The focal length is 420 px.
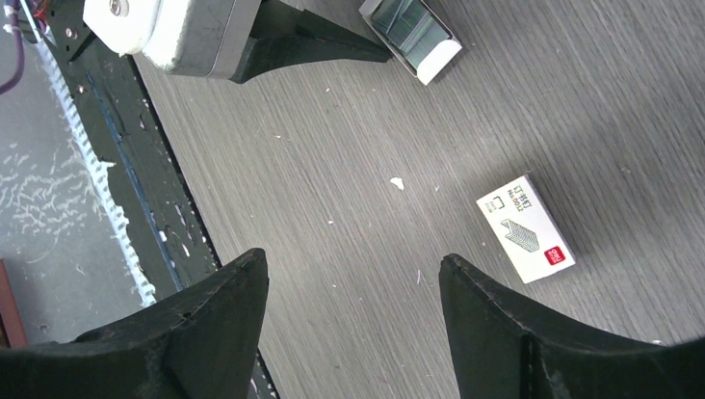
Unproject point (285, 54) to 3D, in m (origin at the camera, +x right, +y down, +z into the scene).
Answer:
(-0.032, -0.071, 0.205)

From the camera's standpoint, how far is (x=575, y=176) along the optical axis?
22.5 cm

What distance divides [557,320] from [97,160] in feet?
1.58

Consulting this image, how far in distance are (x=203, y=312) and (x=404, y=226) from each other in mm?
203

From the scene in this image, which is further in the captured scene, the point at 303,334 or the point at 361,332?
the point at 303,334

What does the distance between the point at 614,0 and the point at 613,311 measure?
163mm

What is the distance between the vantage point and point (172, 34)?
115mm

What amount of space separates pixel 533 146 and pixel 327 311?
19.2 centimetres

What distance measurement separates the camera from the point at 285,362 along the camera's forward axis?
355 millimetres

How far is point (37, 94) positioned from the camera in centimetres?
48.4

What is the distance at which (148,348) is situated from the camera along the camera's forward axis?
6.7 cm

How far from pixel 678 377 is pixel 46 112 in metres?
0.59

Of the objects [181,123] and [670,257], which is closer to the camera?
[670,257]

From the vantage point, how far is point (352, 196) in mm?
298

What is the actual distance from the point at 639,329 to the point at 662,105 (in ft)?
0.39

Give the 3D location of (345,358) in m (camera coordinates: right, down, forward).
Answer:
(-0.005, 0.124, 0.322)

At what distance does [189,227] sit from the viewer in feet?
1.28

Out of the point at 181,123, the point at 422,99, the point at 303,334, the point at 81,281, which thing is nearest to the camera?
the point at 422,99

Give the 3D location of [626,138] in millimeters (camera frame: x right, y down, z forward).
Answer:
(141, -31, 211)

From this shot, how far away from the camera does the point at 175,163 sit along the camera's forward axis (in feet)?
1.28

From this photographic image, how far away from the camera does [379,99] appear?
277 mm

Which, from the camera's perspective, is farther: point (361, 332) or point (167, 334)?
point (361, 332)

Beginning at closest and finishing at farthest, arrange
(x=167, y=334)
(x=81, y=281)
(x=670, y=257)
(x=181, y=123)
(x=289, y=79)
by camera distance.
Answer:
(x=167, y=334) → (x=670, y=257) → (x=289, y=79) → (x=181, y=123) → (x=81, y=281)
